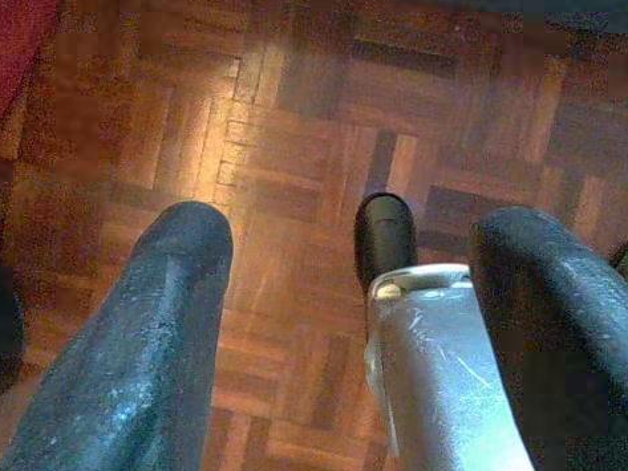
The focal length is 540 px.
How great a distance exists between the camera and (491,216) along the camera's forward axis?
0.098 m

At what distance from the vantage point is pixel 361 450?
69.1 centimetres

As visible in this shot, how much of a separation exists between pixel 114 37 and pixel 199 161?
18.1cm

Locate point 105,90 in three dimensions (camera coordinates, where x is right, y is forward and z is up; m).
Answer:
(-0.255, 0.642, 0.177)

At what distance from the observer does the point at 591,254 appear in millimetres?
78

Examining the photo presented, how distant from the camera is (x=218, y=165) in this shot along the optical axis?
0.649m

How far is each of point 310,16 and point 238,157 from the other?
18.8cm

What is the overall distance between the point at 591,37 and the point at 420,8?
20.6 centimetres

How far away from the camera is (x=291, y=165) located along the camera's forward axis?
2.118 ft

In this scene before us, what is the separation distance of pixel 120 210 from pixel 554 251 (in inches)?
25.42

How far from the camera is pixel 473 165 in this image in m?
0.639

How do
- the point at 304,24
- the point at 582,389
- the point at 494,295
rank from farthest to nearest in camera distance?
1. the point at 304,24
2. the point at 494,295
3. the point at 582,389

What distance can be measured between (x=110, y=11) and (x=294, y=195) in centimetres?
31.4

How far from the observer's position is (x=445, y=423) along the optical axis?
0.144m

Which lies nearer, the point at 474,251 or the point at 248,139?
the point at 474,251

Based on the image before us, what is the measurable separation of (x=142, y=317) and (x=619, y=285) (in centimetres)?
6.1

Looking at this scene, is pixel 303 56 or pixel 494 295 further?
pixel 303 56

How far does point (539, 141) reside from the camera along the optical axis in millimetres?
635

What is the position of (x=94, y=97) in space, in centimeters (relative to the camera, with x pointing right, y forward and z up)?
(-26.9, 64.3, 16.9)

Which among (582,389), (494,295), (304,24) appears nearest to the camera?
(582,389)

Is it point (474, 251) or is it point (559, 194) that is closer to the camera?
point (474, 251)

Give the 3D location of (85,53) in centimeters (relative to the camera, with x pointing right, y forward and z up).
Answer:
(-27.9, 63.7, 22.1)

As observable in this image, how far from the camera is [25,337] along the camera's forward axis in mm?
687
